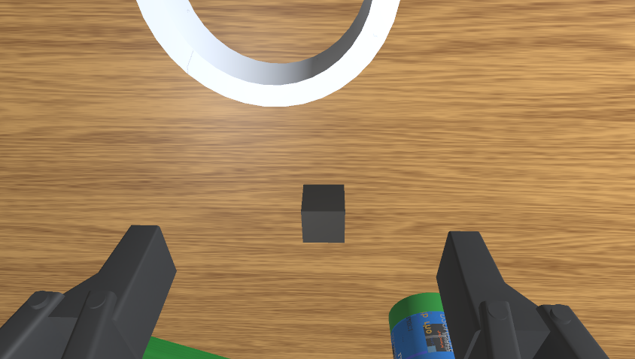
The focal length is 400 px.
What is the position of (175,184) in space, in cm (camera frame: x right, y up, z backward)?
(-7.9, -0.3, -22.6)

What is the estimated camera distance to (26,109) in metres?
0.200

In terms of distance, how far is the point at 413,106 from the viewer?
19.3cm

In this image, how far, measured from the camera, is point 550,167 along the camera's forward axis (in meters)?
0.212

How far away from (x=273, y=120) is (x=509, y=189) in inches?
5.27

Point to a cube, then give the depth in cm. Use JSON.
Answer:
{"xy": [323, 213], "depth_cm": 20.6}

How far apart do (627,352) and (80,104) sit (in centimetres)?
41.2

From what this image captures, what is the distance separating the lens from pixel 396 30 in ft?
0.565

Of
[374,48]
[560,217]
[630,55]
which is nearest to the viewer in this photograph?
[374,48]

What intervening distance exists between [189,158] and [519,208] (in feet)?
0.610

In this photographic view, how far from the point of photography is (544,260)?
0.254m

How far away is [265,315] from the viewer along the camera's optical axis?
29.7 cm

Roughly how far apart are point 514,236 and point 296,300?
0.490ft

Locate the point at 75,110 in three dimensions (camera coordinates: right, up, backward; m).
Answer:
(-0.120, 0.034, -0.199)

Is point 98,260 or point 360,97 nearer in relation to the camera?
point 360,97

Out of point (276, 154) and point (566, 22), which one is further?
point (276, 154)

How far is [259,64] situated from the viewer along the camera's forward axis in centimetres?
17.9

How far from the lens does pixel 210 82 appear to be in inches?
6.43
